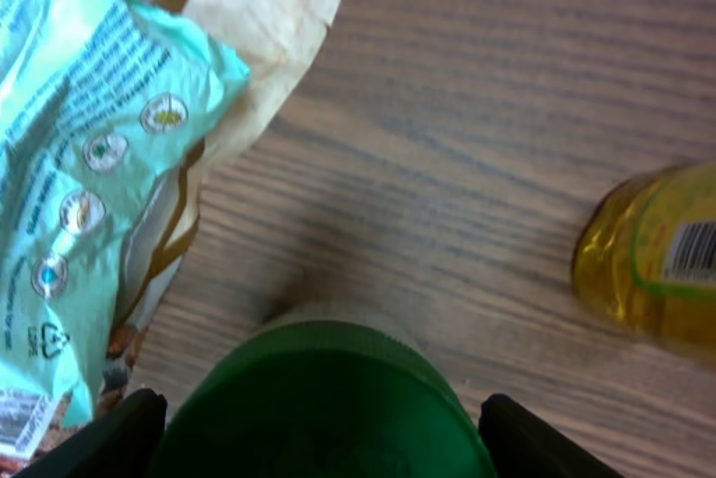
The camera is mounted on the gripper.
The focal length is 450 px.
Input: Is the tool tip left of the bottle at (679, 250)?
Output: Yes.
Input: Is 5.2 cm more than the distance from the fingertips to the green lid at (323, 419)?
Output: Yes.
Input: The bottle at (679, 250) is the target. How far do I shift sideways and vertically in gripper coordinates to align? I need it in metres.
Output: Right 0.088 m, up 0.023 m.
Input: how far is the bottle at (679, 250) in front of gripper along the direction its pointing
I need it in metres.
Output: 0.033 m.
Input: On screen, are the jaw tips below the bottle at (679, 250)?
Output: Yes.
